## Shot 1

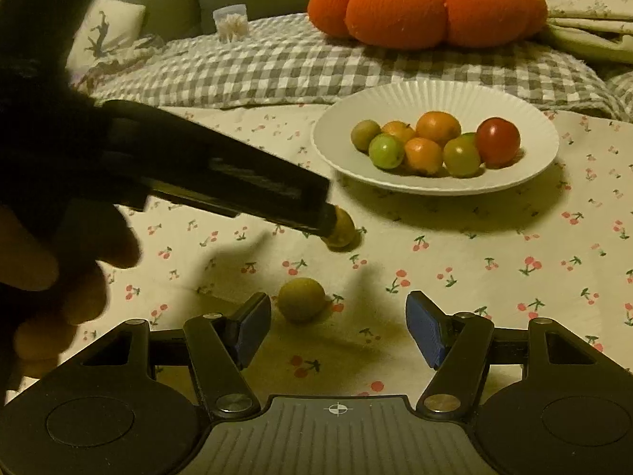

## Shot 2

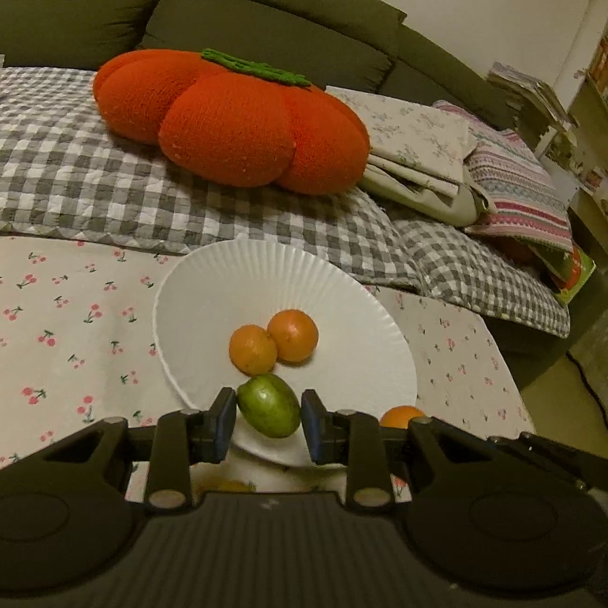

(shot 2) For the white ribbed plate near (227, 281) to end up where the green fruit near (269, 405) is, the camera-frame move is 3.5 cm to the right, 6.8 cm down and 13.9 cm back.
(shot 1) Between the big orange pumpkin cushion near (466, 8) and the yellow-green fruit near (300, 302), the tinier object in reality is the yellow-green fruit.
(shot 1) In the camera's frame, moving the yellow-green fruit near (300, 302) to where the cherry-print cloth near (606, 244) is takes 21.4 cm to the right, 2.7 cm up and 0.9 cm forward.
